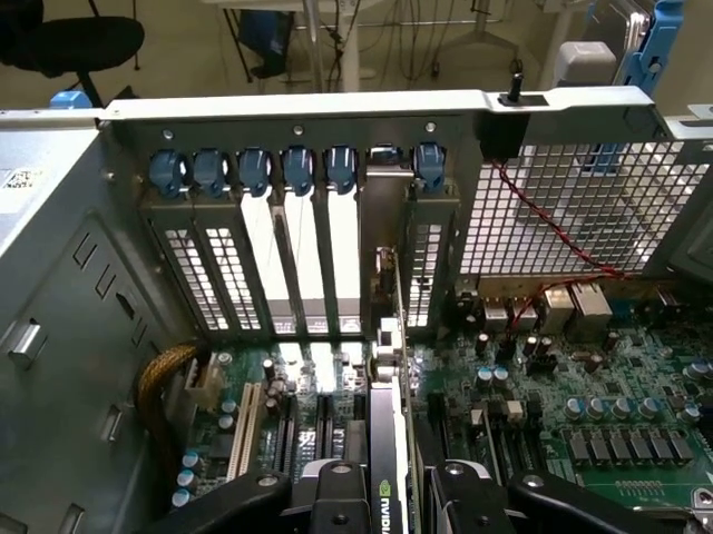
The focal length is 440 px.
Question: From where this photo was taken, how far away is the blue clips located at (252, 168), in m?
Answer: 0.198 metres, roughly.

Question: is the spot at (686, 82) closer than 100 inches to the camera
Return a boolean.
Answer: true

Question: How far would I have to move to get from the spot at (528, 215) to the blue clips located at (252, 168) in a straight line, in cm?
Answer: ~14.3 centimetres

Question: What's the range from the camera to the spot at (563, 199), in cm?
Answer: Close to 22.3 centimetres.

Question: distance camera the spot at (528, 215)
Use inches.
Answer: I'd estimate 9.1 inches.

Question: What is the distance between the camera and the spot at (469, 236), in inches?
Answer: The depth is 9.6 inches.

